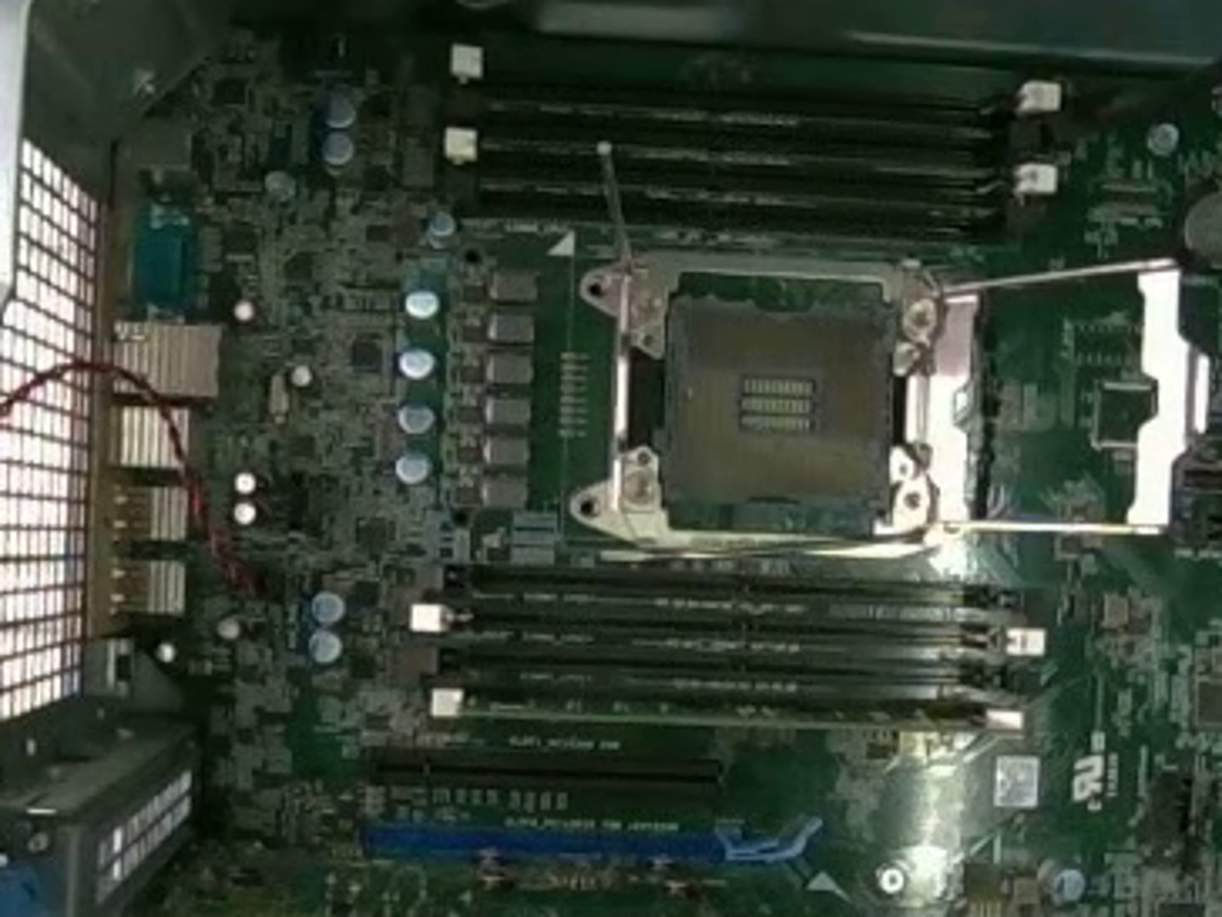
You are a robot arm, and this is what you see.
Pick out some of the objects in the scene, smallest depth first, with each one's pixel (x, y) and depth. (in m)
- black RAM slot: [384, 767]; 0.333 m
- black RAM slot: [478, 579]; 0.335 m
- blue PCI slot: [431, 841]; 0.335 m
- black RAM slot: [495, 696]; 0.337 m
- black RAM slot: [663, 159]; 0.338 m
- black RAM slot: [699, 183]; 0.338 m
- black RAM slot: [914, 122]; 0.338 m
- metal CPU socket: [760, 408]; 0.339 m
- black RAM slot: [867, 213]; 0.340 m
- black RAM slot: [820, 629]; 0.340 m
- black RAM slot: [746, 656]; 0.340 m
- black RAM slot: [659, 683]; 0.340 m

